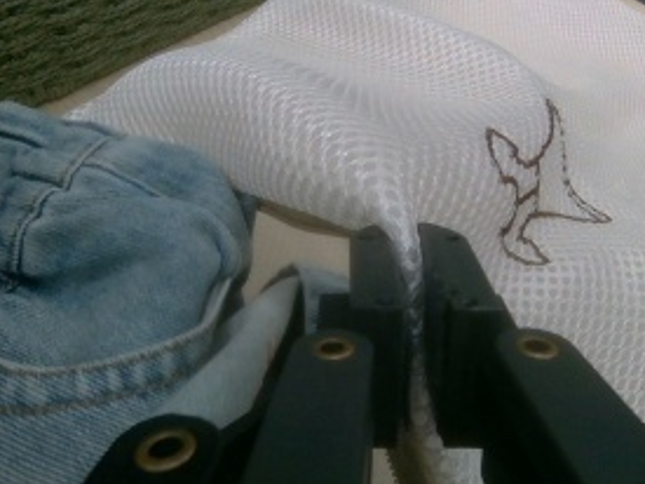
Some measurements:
Prompt: Point (322, 116) to the jeans seen at (36, 301), how far? Give it in centimetres. No need to be exact.
Response: 9 centimeters

Prompt: How far from the camera would you say point (130, 34) is? Give it in centimetres. No need to be exact.
Response: 27 centimeters

Prompt: How much farther away does point (120, 372) sit than point (521, 355)? Give it in centimetres. No need to be exact.
Response: 6 centimeters

Prompt: How much distance separates the camera from the jeans seen at (36, 301)? Give it in centimetres. No need to be exact.
Response: 14 centimeters

